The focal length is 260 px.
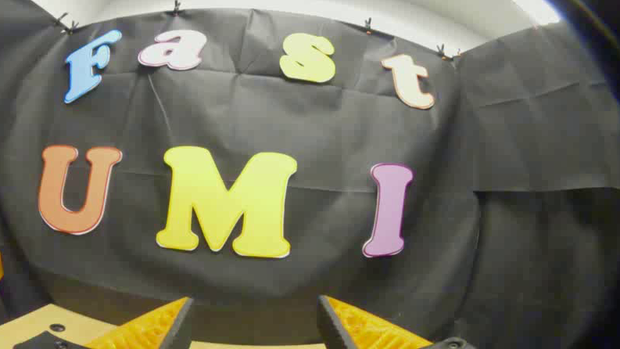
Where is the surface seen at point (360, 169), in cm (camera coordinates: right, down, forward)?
(14.4, -1.8, 69.5)

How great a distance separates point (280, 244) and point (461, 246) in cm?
63.6

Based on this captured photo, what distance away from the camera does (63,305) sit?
0.368m

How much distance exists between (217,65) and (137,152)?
37.1 centimetres

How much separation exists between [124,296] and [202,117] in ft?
1.923

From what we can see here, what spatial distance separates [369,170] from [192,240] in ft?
1.684

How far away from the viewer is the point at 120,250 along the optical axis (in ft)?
1.516

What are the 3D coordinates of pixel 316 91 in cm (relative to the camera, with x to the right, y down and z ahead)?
(2.8, -28.0, 71.8)

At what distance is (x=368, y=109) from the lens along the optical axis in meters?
0.759

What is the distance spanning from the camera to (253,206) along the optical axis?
58.3 centimetres

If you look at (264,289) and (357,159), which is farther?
(357,159)

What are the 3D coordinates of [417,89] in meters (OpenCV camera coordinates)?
(0.416, -0.359, 0.826)

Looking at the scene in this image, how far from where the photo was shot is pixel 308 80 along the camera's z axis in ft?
2.355

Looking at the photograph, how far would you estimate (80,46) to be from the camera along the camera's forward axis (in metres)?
0.511

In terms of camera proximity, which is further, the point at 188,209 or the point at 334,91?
the point at 334,91

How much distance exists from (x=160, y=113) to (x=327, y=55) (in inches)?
22.52

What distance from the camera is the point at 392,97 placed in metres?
0.796

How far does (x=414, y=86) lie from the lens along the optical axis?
2.708 feet

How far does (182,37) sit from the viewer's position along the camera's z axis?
2.090ft

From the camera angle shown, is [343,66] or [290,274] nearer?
[290,274]

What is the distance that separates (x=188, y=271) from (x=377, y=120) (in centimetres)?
72.3
